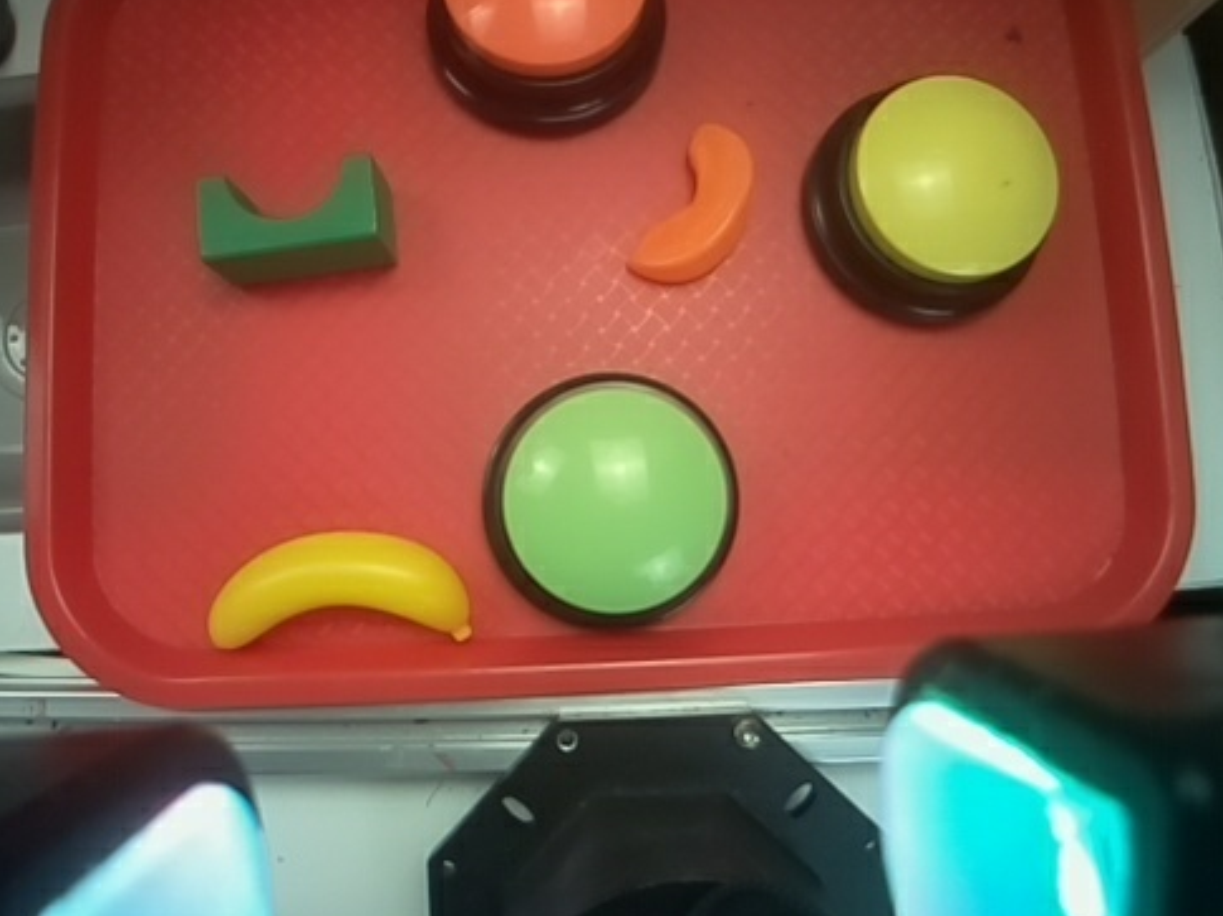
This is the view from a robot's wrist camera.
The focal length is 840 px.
Prompt: how wide would u say the green button at 611,495 is
[A] 13.1 centimetres [B] 8.0 centimetres
Response: B

Prompt: Tell me how far into the scene the orange crescent slice sits, measured from the camera.
[A] 11.1 centimetres [B] 17.8 centimetres [C] 46.0 centimetres [D] 28.7 centimetres
Response: D

Prompt: How far from the yellow banana at 336,589 is the yellow-domed button at 951,185?
[A] 13.5 centimetres [B] 23.8 centimetres
Response: B

Prompt: Straight-line distance, the orange crescent slice at 697,205 to the red tray at 1004,362?
[A] 18.8 centimetres [B] 28.5 centimetres [C] 12.4 centimetres [D] 43.2 centimetres
Response: C

Prompt: What's the camera's distance to the yellow-domed button at 951,185?
[A] 58.0 centimetres [B] 26.5 centimetres
Response: B

